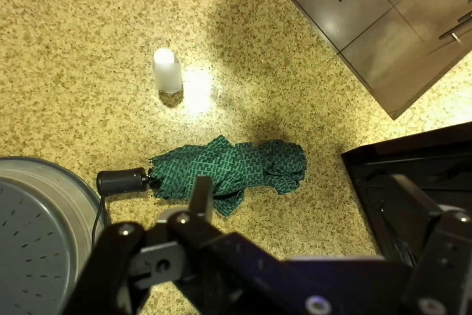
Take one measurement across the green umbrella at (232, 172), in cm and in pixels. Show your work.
Physical size ≈ 20.4 cm
Opposite edges: (154, 195), (303, 153)
Size in the image = √((303 - 154)² + (195 - 153)²) = 155 px
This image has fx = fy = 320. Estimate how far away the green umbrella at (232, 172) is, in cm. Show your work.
Depth = focal length × physical size / size in the image = 320 × 20.4 / 155 = 42.1 cm
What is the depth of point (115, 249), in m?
0.10
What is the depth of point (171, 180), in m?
0.41
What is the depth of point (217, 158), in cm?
40.9
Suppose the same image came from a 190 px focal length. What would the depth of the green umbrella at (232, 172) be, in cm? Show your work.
Depth = focal length × physical size / size in the image = 190 × 20.4 / 155 = 25.0 cm
